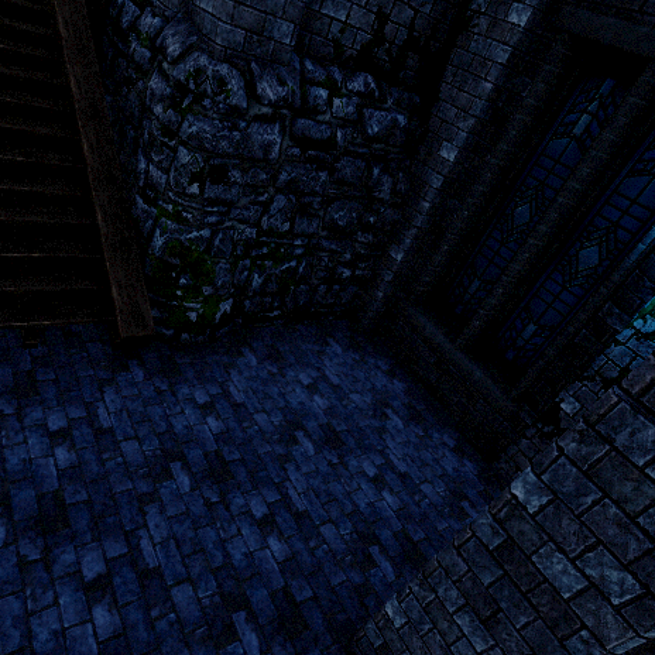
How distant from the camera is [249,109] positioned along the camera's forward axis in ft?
15.7

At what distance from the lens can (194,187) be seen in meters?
4.88

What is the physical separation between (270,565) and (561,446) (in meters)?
2.79

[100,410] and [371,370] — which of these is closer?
[100,410]

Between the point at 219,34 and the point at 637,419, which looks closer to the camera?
the point at 637,419

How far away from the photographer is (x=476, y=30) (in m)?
5.68

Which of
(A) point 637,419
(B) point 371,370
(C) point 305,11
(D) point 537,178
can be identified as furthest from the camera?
(B) point 371,370

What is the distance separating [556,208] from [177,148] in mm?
4160

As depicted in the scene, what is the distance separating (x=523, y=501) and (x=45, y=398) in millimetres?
4306

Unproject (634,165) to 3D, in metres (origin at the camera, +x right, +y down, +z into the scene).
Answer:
(3.21, -1.68, 5.11)

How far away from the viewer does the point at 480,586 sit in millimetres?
2533

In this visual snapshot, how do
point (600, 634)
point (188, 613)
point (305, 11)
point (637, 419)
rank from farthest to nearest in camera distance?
point (305, 11), point (188, 613), point (600, 634), point (637, 419)

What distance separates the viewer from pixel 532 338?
6.01 meters

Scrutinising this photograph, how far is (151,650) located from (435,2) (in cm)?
721

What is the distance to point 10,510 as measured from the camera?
338 cm

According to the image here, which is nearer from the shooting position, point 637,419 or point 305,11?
point 637,419

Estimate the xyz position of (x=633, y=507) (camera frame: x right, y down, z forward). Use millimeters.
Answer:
(1278, 764, 1949)

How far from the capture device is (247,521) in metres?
4.09

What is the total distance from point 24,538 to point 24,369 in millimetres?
1898

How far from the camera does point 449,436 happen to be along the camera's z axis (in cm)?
622

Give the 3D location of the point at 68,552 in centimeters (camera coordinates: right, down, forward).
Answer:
(-203, 177, 330)

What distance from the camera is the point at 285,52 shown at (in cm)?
482

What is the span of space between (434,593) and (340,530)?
5.68 ft
